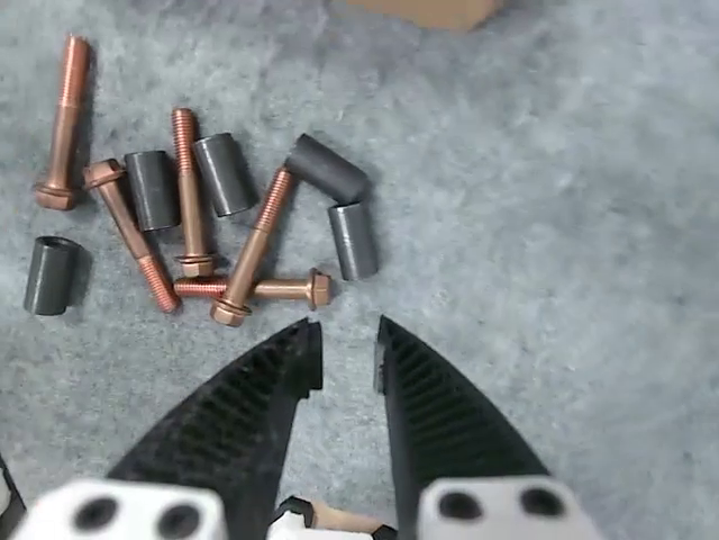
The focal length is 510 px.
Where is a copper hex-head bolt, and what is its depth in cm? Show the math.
Pixel: (228, 309)
Endpoints: (223, 323), (292, 181)
Apparent size = sqrt((292 - 223)^2 + (323 - 181)^2) = 158 px
True size ≈ 7.1 cm
Distance from the camera = focal length * true size / apparent size = 510 * 7.1 / 158 = 22.9 cm
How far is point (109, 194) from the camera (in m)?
0.23
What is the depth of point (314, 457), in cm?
26.6
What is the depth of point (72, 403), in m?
0.26
